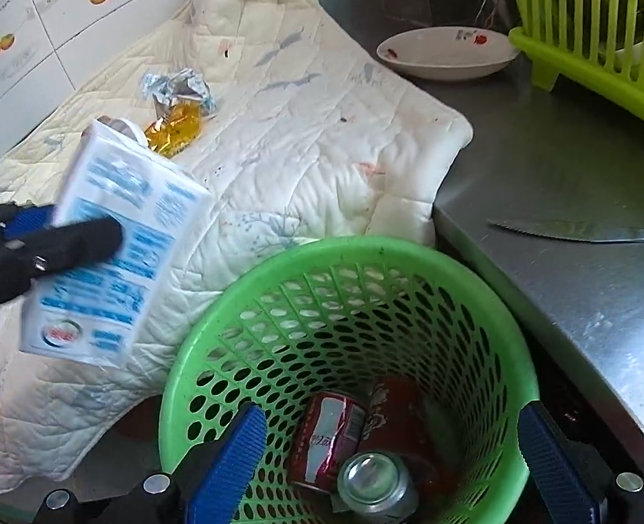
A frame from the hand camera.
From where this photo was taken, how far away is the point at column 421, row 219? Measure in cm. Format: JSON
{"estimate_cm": 27.9}
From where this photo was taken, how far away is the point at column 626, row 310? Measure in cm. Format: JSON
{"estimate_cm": 17.5}
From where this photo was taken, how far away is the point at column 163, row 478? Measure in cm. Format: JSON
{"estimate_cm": 7.4}
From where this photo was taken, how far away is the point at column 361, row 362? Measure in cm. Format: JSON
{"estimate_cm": 42.3}
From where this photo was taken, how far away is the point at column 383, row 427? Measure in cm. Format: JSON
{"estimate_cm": 35.7}
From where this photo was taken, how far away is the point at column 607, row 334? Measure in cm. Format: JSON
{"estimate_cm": 17.1}
